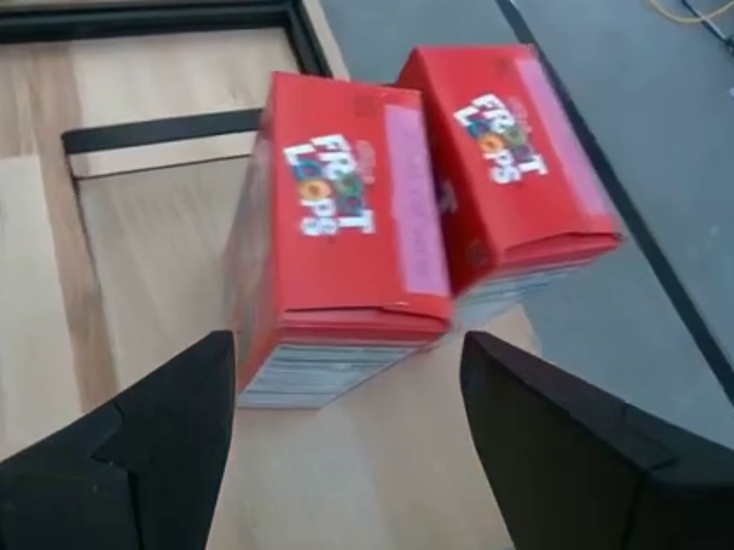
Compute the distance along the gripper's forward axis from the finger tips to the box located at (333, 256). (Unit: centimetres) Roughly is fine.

3 centimetres

